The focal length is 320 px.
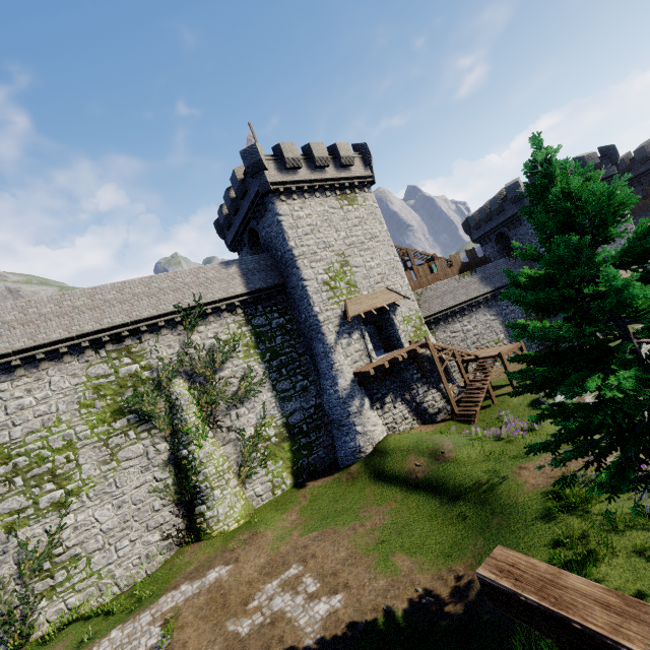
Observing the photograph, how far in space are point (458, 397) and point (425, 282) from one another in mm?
11694

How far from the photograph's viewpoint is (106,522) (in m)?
17.2

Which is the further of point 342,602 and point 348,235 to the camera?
point 348,235

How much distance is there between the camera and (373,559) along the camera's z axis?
13414 millimetres

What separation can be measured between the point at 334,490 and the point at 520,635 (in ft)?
45.1

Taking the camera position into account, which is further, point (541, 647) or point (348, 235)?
point (348, 235)

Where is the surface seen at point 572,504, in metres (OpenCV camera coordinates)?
(8.45, 6.13, 11.11)

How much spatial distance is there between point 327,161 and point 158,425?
21.8 meters

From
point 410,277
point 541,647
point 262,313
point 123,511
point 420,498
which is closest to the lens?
point 541,647

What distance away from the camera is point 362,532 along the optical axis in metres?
15.5

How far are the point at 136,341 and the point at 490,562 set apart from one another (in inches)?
856

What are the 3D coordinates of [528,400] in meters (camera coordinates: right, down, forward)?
(14.35, 5.33, 22.91)

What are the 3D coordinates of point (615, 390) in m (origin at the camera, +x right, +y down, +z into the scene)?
(5.26, 1.18, 5.88)

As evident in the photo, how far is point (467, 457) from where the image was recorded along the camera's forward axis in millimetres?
16547

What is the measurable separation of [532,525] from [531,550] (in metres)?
1.08

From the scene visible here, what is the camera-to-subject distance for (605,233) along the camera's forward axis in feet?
22.4

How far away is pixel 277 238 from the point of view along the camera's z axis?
23.6 meters

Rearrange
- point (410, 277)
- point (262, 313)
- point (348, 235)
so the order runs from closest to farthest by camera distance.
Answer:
point (262, 313), point (348, 235), point (410, 277)

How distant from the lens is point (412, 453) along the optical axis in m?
19.2

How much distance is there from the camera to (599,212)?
6824 mm

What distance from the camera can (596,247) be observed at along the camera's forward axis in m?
7.53

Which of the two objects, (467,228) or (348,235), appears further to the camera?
(467,228)

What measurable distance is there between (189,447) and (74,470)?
5595 millimetres
